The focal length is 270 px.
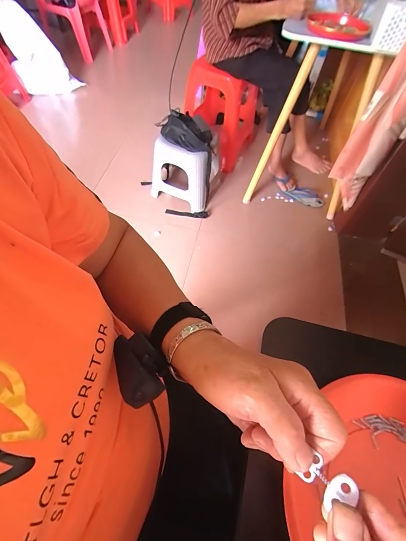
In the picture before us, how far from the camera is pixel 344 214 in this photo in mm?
1397

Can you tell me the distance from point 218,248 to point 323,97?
1654 mm

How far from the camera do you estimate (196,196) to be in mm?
1359

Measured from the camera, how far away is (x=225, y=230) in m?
1.40

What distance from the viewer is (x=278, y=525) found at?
0.36 meters

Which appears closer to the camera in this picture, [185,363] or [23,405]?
[23,405]

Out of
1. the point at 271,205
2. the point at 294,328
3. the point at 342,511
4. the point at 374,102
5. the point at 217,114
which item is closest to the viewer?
the point at 342,511

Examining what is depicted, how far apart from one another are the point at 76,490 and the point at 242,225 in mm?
1341

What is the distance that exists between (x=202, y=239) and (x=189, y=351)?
1.20 metres

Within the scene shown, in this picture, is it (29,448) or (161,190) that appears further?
(161,190)

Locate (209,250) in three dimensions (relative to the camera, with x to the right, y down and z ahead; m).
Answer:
(0.032, -0.102, 1.384)

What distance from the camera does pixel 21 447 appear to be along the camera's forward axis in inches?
6.22

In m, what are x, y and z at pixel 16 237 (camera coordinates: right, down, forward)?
(-0.114, -0.020, 0.165)

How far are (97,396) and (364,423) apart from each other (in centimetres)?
25.1

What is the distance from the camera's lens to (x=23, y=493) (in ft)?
0.51

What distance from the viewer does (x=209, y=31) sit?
1145 mm

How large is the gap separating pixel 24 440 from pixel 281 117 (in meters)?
1.50

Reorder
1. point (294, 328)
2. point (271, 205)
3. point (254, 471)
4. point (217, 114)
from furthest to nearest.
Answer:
point (217, 114), point (271, 205), point (254, 471), point (294, 328)

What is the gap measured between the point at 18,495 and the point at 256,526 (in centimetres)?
34.7

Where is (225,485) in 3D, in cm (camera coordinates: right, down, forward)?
(3.2, 31.3, 39.4)

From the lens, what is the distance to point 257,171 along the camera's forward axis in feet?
5.01

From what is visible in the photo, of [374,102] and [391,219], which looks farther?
[391,219]

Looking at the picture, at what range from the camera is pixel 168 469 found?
0.41 meters
